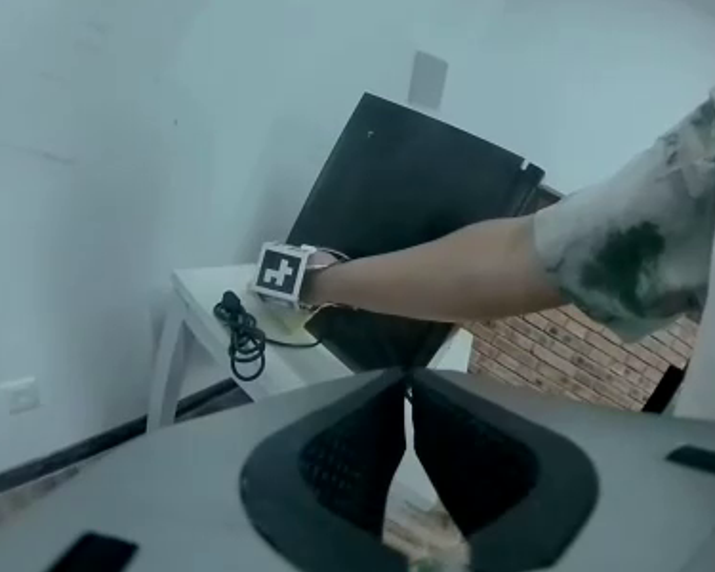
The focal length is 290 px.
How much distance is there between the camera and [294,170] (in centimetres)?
79.7

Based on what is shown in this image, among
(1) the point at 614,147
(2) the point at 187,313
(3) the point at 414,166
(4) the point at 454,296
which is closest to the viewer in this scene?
(4) the point at 454,296

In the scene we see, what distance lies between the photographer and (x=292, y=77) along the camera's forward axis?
586 mm

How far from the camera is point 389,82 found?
2.904 ft

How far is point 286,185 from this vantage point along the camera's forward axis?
81.4 cm

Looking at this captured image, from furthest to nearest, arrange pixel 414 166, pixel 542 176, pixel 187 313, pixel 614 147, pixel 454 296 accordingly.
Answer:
pixel 614 147 > pixel 187 313 > pixel 414 166 > pixel 542 176 > pixel 454 296

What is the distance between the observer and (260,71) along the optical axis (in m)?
0.515

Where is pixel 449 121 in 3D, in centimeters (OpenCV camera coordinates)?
(38.1, -70.0, 104.8)

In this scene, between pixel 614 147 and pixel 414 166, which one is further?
pixel 614 147

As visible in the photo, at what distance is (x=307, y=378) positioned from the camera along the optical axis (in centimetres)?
49.5

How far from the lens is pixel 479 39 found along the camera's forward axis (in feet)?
2.982

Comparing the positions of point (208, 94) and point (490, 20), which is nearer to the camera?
point (208, 94)

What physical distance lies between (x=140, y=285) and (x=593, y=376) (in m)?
1.688

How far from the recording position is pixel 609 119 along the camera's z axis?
759 millimetres

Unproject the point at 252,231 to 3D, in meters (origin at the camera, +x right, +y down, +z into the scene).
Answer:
(-0.303, -0.147, 0.808)

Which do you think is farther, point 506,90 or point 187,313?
point 506,90

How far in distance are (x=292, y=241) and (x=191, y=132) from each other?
1.000 ft

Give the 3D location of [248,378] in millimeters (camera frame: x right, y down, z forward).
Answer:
(-160, 138, 427)

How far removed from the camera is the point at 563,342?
1.124m

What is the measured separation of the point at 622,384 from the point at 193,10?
1.927 metres

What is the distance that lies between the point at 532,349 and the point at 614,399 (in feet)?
1.649

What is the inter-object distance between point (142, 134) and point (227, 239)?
0.356 metres

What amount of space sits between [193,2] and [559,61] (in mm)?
1337
